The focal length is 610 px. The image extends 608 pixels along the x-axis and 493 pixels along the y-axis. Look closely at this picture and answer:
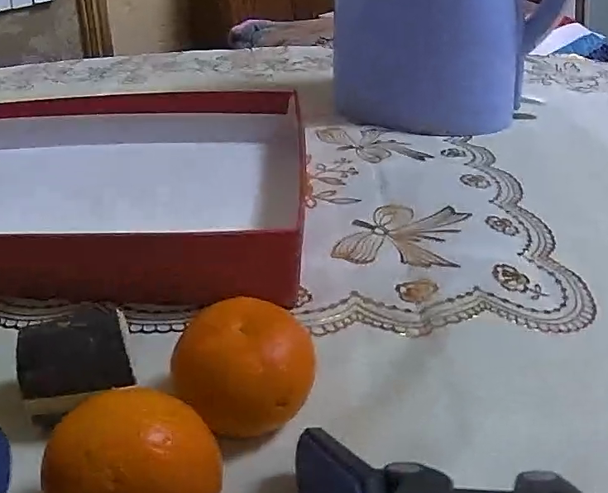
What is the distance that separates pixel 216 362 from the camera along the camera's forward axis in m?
0.168

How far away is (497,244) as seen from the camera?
0.940ft

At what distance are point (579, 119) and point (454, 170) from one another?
201 mm

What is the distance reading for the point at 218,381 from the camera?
6.58 inches

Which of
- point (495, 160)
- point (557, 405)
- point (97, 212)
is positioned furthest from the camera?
point (495, 160)

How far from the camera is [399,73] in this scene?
42.8 centimetres

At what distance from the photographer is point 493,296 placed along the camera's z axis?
24.8 centimetres

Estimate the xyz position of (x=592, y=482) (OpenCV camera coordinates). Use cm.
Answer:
(9.2, 6.7, 16.3)

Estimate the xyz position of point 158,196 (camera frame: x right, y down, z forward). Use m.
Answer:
(-0.077, -0.027, 0.324)

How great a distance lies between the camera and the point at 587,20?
10.489 ft

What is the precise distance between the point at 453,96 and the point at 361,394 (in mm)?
292

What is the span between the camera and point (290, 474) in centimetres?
16.6

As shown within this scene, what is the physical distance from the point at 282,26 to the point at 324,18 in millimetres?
112

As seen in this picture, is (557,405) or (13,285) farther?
(13,285)

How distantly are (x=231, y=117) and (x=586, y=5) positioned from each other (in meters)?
3.516

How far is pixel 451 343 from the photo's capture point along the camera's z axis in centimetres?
22.1

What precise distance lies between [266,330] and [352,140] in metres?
0.252

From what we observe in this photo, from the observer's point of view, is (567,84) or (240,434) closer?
(240,434)

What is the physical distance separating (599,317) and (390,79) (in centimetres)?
24.9

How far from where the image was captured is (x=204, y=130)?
0.391 m

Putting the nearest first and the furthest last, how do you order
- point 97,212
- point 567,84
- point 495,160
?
point 97,212 → point 495,160 → point 567,84

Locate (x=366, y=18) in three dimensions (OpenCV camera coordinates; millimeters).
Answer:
(51, -165, 430)

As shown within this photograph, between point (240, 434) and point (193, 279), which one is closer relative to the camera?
point (240, 434)
